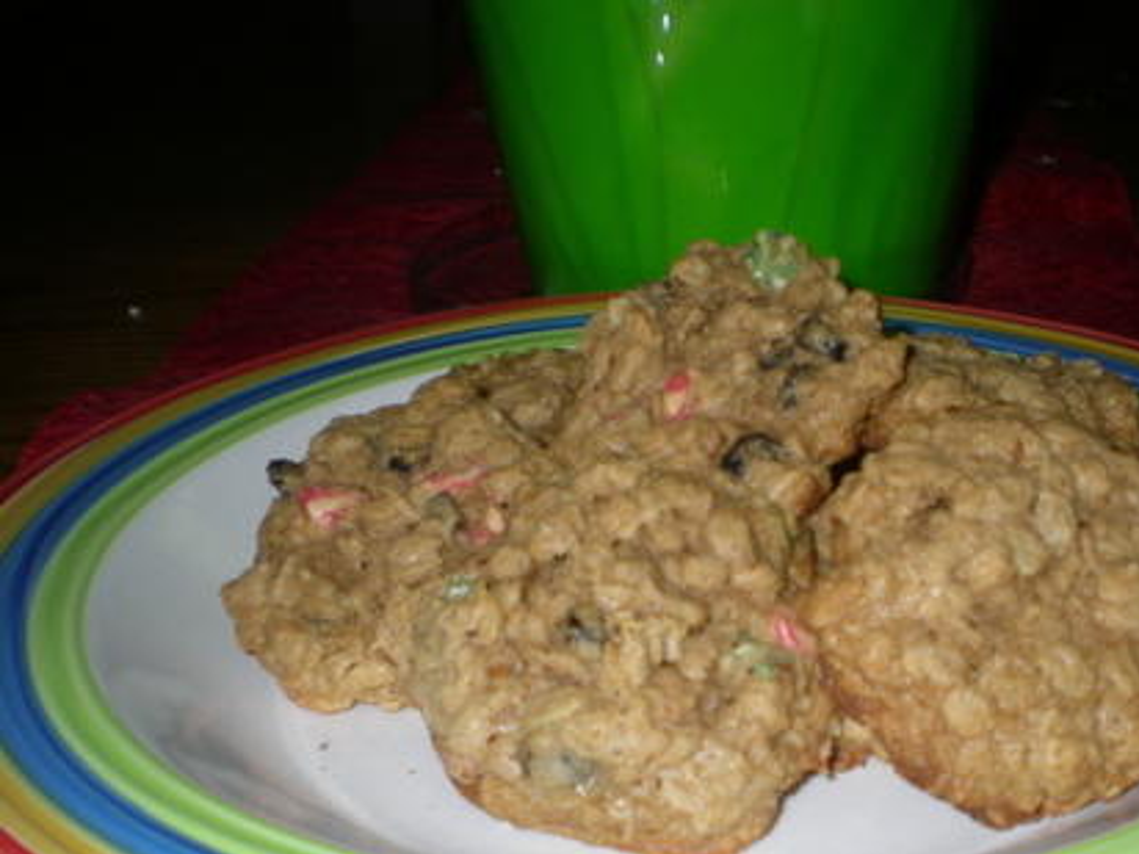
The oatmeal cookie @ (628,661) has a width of 2.5 inches.
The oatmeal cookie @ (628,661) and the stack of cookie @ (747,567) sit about 1.0 inches from each other.
